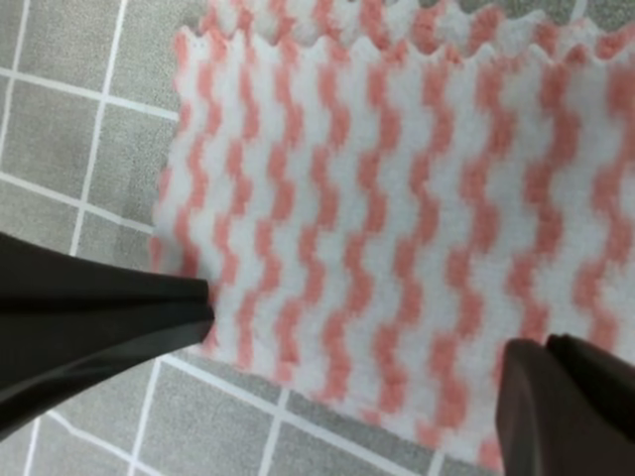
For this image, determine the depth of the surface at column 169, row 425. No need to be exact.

From the viewpoint of this photo, the surface at column 169, row 425 is 20 cm away.

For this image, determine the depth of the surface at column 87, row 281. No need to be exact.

From the viewpoint of this photo, the surface at column 87, row 281 is 15 cm away.

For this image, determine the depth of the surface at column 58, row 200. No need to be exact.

From the viewpoint of this photo, the surface at column 58, row 200 is 22 cm away.

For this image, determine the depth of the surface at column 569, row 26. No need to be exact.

From the viewpoint of this photo, the surface at column 569, row 26 is 14 cm away.

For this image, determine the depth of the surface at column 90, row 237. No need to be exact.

From the viewpoint of this photo, the surface at column 90, row 237 is 21 cm away.

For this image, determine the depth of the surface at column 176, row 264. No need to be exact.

From the viewpoint of this photo, the surface at column 176, row 264 is 20 cm away.

